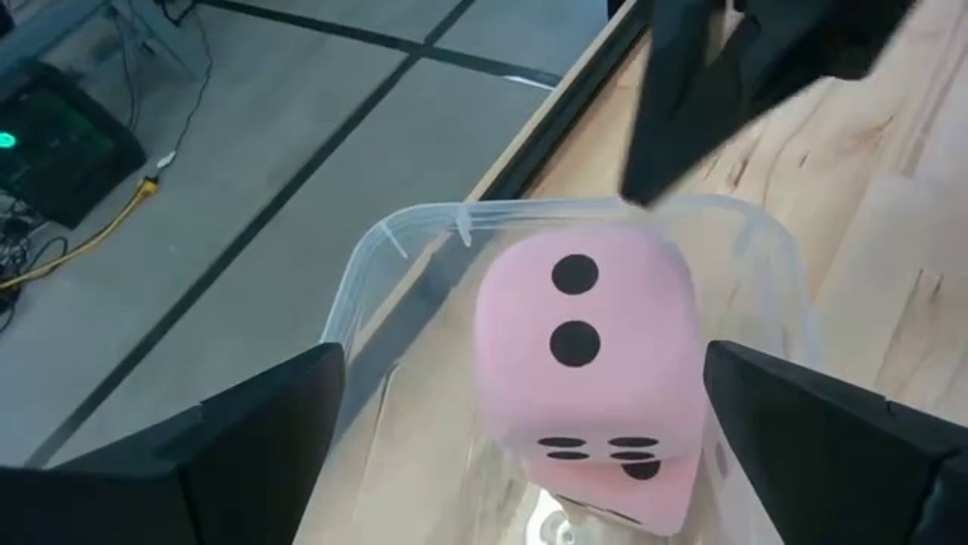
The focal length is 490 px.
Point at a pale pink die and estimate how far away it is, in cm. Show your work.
Position in the image: (586, 327)
Endpoints: (477, 353), (699, 339)
Size in pixels = √((699 - 477)² + (353 - 339)²) = 222 px
True size ≈ 7.5 cm
Distance from the camera = focal length · true size / size in pixels = 490 · 7.5 / 222 = 16.6 cm
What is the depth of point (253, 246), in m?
1.796
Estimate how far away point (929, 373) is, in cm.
27.5
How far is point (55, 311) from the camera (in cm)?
191.6
